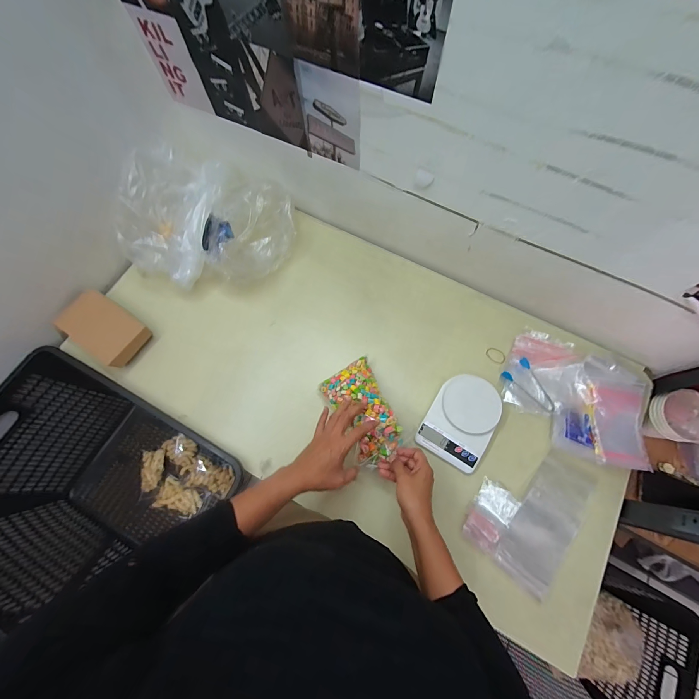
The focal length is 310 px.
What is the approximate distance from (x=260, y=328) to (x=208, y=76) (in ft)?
1.635

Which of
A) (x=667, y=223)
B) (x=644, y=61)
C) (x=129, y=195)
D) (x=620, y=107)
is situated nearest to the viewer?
(x=644, y=61)

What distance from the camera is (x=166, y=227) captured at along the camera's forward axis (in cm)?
74.8

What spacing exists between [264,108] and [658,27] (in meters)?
0.567

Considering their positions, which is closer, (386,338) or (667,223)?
(667,223)

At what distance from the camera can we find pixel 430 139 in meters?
0.487

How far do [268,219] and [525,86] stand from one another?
552 millimetres

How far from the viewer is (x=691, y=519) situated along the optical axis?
460 millimetres

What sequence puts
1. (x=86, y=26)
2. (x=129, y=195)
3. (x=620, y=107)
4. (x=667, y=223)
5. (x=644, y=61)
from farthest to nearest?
(x=129, y=195)
(x=86, y=26)
(x=667, y=223)
(x=620, y=107)
(x=644, y=61)

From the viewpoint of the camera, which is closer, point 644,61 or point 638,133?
point 644,61

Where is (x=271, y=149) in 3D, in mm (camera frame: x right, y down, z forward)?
(-180, -461, 716)

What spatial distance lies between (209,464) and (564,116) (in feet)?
3.359

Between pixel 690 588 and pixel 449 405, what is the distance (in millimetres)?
1279

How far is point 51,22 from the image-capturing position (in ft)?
1.666

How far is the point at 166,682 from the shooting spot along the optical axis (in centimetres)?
18.0

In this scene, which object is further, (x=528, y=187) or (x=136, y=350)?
(x=136, y=350)

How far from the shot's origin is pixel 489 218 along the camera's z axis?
56.5cm

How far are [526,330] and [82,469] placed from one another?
1.237 metres

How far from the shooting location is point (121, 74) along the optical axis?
0.606 metres

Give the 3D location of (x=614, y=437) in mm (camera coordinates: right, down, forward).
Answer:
(508, 169, 584)

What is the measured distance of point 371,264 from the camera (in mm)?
775

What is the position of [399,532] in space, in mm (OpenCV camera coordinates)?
(92, 337, 562)

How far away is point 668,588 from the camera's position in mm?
1111
